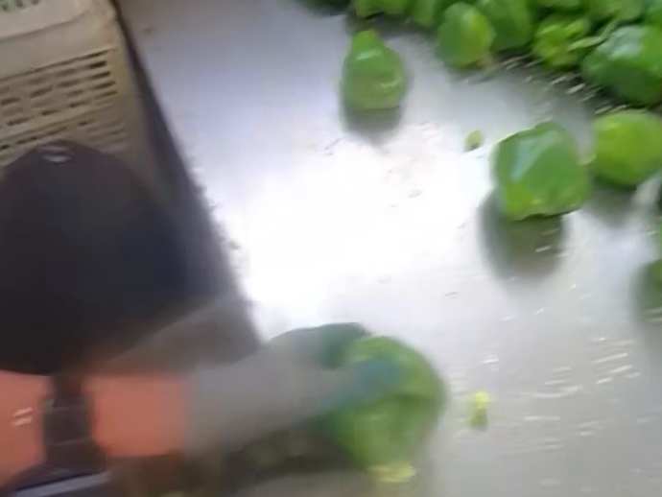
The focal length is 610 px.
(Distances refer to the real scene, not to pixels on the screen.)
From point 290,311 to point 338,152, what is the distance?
224 mm

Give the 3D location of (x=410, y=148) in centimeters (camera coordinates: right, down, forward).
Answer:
(9.7, -12.3, 75.0)

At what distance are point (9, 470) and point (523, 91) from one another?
725 millimetres

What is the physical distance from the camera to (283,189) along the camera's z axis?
0.72 meters

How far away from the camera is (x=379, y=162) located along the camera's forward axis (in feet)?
2.44

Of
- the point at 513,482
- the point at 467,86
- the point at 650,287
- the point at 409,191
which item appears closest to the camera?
the point at 513,482

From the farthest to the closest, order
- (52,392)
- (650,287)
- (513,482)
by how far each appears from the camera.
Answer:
(650,287) > (513,482) > (52,392)

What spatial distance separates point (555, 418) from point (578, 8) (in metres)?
0.56

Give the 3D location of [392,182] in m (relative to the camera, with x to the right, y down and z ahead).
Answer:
(0.074, -0.079, 0.729)

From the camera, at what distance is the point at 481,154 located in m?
0.74

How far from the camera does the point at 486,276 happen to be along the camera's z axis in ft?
2.14

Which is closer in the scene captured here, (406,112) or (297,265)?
(297,265)

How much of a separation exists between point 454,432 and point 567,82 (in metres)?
0.54

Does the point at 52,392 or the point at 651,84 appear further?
the point at 651,84

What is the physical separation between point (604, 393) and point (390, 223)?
0.924ft

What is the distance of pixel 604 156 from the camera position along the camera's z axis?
0.73 metres

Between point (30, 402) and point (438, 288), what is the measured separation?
0.40m

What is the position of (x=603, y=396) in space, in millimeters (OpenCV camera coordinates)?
(255, 139, 570)

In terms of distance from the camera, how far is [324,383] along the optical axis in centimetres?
45.4

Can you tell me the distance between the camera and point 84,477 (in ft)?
1.33

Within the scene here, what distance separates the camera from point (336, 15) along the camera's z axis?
3.004 ft

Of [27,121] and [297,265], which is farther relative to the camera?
[27,121]

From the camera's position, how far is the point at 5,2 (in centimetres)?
65.4
